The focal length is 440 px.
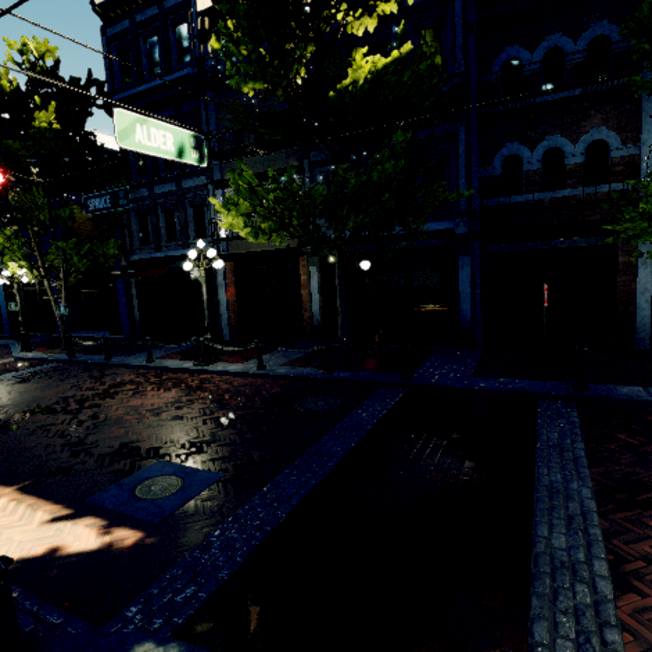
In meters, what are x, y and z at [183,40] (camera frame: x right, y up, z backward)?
(-5.60, 11.07, -16.77)

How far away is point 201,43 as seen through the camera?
53.3ft

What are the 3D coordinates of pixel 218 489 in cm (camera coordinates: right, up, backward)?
(-148, -221, -591)

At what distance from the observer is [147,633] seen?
3.55 meters

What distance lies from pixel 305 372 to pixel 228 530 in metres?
6.67

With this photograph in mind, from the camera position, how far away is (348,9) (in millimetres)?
9034

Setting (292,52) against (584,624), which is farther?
(292,52)

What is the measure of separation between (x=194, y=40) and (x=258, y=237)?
10.9 m

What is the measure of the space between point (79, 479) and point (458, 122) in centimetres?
1269

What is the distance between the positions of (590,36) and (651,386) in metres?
8.82

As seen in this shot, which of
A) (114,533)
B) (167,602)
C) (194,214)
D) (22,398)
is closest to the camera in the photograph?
(167,602)

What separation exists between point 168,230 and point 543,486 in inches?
671

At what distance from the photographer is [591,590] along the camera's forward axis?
399 cm

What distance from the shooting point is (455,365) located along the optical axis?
11425mm

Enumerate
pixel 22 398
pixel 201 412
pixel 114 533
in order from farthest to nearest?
pixel 22 398 > pixel 201 412 > pixel 114 533

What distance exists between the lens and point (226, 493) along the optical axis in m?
5.79

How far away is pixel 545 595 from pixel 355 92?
8.28m

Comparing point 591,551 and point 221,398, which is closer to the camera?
point 591,551

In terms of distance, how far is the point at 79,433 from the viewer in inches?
322

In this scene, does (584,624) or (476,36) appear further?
(476,36)

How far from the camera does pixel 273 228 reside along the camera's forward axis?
1072cm

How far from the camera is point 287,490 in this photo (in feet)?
19.0

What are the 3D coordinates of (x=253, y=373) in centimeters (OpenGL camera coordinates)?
(-201, -129, -1175)
